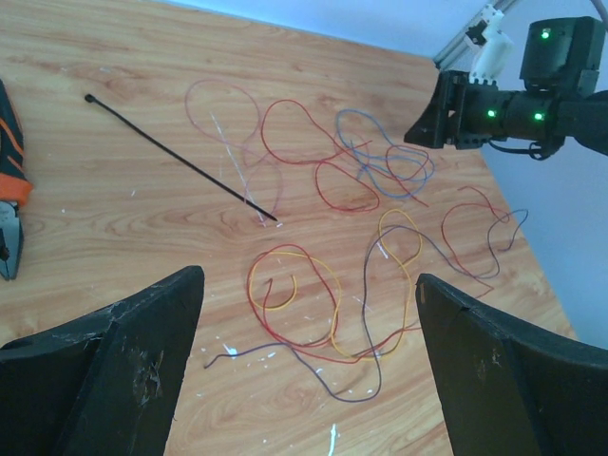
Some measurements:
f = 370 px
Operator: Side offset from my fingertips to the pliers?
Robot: Left 25.4 centimetres
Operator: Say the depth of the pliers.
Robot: 31.3 centimetres
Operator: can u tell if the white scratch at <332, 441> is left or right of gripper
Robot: Right
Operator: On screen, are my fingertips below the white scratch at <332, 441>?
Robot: No
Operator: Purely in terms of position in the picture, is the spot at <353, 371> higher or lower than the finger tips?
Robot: Lower
